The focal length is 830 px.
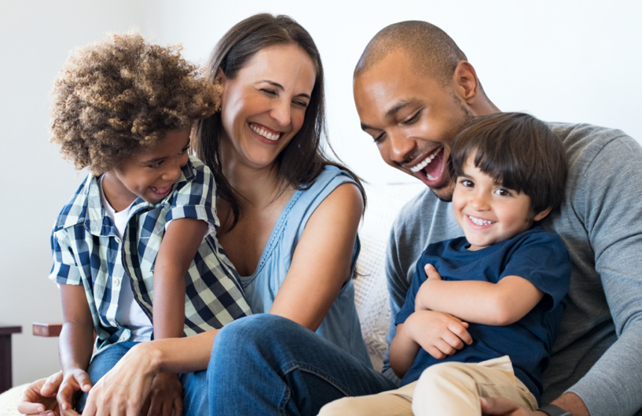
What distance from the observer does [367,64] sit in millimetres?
1507

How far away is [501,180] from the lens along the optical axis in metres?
1.22

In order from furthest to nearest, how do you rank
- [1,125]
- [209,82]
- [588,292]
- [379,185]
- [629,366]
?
[1,125], [379,185], [209,82], [588,292], [629,366]

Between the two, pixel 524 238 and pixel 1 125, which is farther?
pixel 1 125

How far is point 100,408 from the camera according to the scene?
1181mm

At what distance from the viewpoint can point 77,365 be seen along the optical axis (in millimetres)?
1417

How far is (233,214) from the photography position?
1.63 meters

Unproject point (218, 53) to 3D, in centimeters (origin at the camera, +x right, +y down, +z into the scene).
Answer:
(-20, -30, 161)

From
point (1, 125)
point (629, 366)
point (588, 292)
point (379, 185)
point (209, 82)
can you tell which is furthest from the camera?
point (1, 125)

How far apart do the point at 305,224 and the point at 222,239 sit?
0.72ft

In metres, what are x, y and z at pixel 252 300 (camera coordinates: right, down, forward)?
(-0.13, 0.18, 1.57)

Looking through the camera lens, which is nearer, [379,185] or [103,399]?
[103,399]

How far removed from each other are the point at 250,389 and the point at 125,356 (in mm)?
246

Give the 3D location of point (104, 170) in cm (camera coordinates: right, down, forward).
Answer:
(-37, -6, 140)

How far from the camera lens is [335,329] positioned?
5.03 ft

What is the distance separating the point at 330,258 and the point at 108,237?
1.30ft

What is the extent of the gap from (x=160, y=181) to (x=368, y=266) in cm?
63

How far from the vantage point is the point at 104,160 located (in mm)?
1365

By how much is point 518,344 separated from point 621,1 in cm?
84

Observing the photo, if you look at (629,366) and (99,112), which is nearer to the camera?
(629,366)

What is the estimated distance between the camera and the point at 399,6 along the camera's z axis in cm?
219

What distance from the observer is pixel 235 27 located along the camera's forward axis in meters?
1.61

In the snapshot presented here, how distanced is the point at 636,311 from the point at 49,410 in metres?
0.90
